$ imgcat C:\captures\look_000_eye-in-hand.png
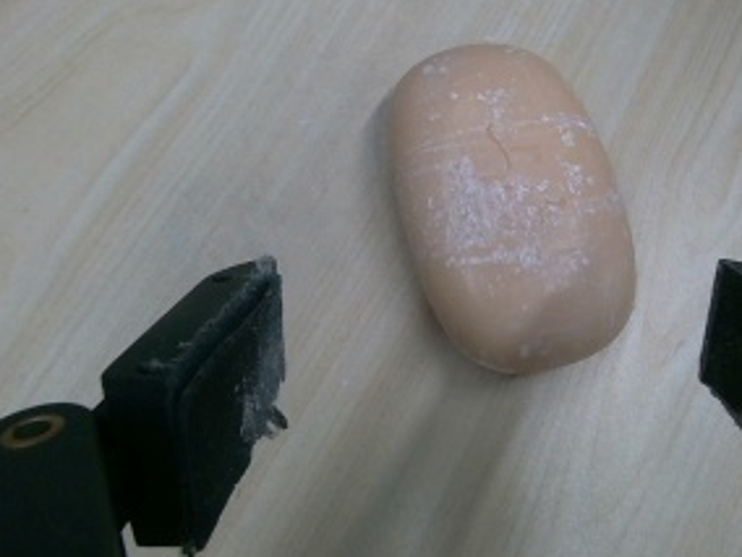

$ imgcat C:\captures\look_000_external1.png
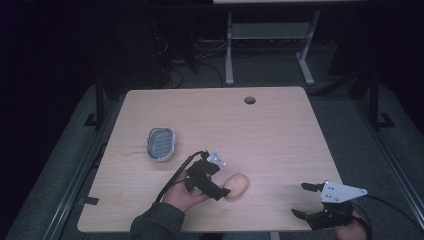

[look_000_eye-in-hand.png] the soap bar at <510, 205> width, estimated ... 6 cm
